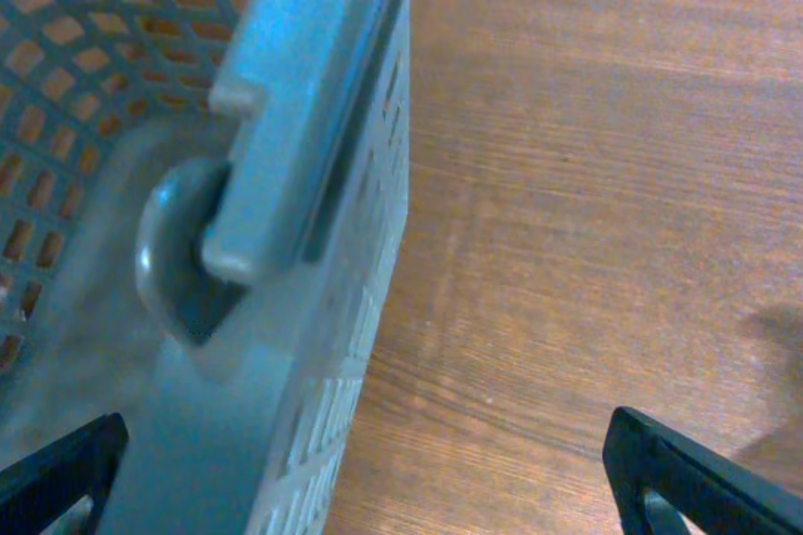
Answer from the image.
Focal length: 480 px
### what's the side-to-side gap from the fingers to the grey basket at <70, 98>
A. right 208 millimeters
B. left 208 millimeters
B.

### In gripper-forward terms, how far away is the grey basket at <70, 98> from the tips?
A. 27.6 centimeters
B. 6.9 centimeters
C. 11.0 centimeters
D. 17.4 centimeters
A.

